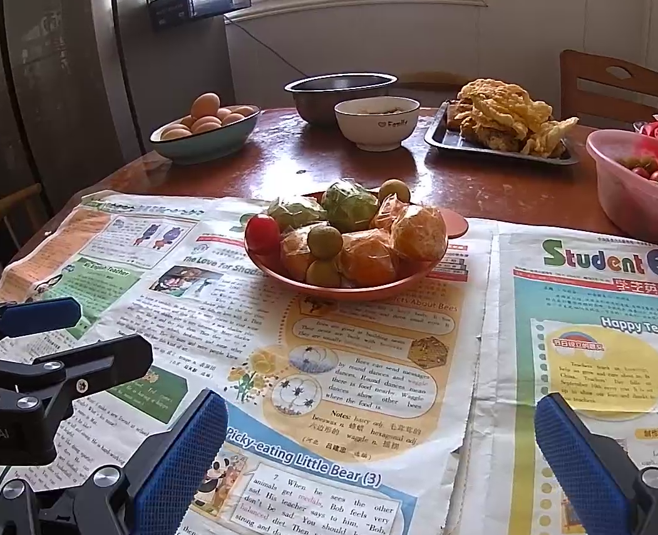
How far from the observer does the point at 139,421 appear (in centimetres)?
19.8

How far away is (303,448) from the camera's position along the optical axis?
0.178 m

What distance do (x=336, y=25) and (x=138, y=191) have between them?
39.83 inches

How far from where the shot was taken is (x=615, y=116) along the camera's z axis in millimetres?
865

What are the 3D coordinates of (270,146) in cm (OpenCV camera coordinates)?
(-9.3, -18.4, 56.6)

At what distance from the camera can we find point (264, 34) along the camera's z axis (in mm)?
1199

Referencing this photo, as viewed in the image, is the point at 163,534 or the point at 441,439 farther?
the point at 441,439

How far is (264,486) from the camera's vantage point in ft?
0.531

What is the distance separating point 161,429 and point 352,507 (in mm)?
117

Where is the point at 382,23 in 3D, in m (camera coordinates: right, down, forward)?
(0.152, -0.834, 1.111)

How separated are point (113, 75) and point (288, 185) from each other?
0.712m

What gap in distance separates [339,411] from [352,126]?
0.379 m

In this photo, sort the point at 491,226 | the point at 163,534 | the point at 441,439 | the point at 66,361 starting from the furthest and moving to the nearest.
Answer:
the point at 491,226 → the point at 441,439 → the point at 66,361 → the point at 163,534

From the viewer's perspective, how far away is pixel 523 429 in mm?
166

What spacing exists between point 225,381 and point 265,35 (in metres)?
1.352

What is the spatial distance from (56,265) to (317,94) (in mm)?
433

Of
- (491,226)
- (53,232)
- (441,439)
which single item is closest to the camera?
(441,439)

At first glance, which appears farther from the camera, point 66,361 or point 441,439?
point 441,439

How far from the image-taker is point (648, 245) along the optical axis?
24.9cm

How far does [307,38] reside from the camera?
1.191 meters

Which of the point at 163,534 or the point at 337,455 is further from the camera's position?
the point at 337,455

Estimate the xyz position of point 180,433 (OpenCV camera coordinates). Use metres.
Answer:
(-0.040, 0.042, 0.088)

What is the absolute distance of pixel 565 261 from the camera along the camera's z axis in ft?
0.868
